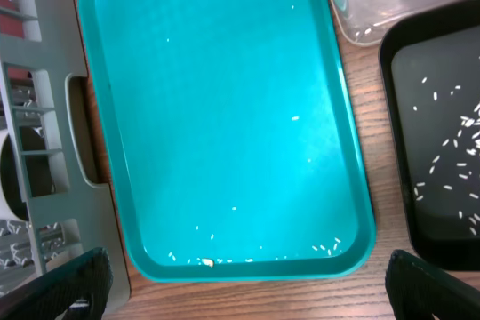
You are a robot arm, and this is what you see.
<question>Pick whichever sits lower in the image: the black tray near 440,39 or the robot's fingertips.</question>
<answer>the robot's fingertips</answer>
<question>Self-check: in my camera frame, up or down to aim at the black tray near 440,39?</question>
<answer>up</answer>
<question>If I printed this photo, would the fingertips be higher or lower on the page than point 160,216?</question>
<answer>lower</answer>
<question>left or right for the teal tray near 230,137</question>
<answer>left</answer>
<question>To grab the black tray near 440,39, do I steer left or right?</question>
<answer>right</answer>
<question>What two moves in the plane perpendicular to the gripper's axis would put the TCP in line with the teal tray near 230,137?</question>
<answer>left by 0.019 m, down by 0.038 m</answer>
